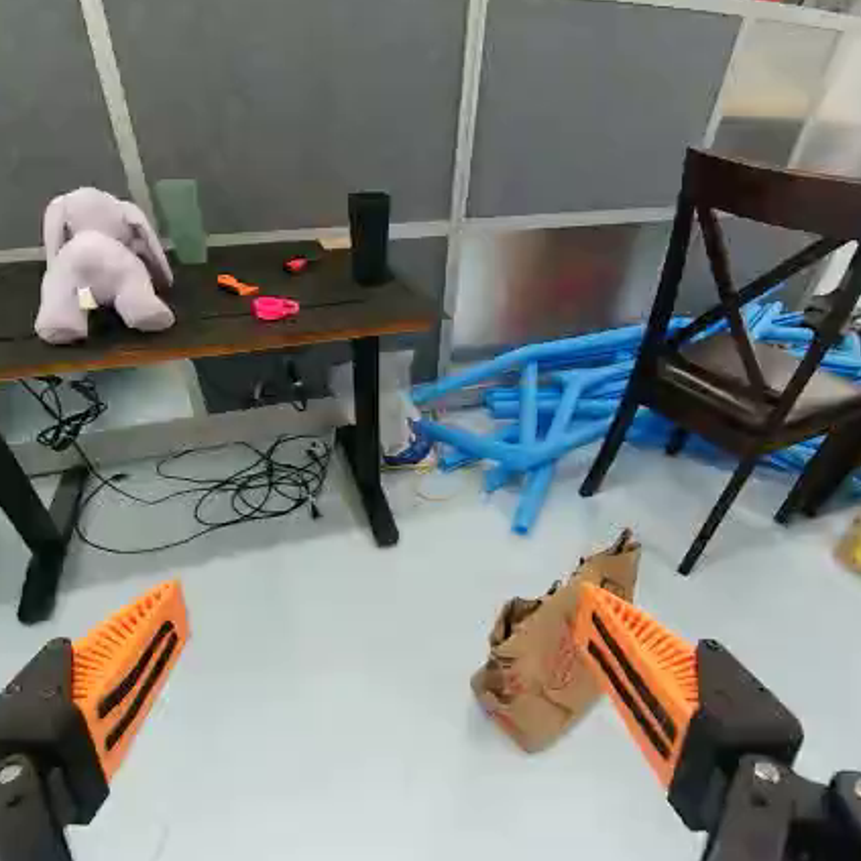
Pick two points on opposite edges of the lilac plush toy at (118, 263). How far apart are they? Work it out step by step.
Actual span ≈ 22.4 cm
Edge pixels: (44, 267), (168, 261)
Span in the image = √((168 − 44)² + (267 − 261)²) = 124 px
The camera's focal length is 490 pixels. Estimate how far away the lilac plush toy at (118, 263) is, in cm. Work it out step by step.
Depth = focal length × actual span / span in the image = 490 × 22.4 / 124 = 88.5 cm
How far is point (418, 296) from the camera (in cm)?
102.9
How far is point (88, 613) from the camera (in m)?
1.197
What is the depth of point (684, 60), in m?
1.351
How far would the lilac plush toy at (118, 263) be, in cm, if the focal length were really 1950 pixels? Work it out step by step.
Depth = focal length × actual span / span in the image = 1950 × 22.4 / 124 = 352.3 cm
